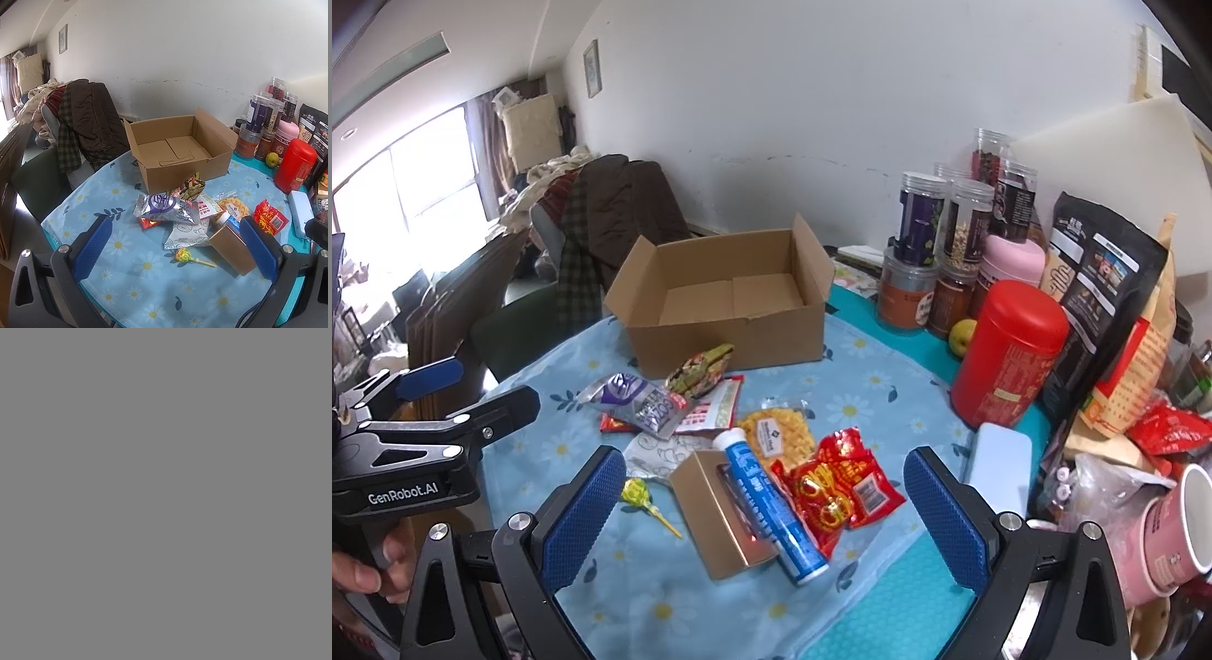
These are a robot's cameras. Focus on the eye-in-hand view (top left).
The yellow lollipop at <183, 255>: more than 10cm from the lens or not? yes
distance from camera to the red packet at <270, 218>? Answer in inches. The camera is 10.4in from the red packet at <270, 218>.
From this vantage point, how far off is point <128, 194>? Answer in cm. I'd say 36.1cm.
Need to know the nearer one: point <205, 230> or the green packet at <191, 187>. Closer: point <205, 230>
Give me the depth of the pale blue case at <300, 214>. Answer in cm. The depth is 26.5cm.
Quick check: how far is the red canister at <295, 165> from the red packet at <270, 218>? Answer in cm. They're about 18.0cm apart.
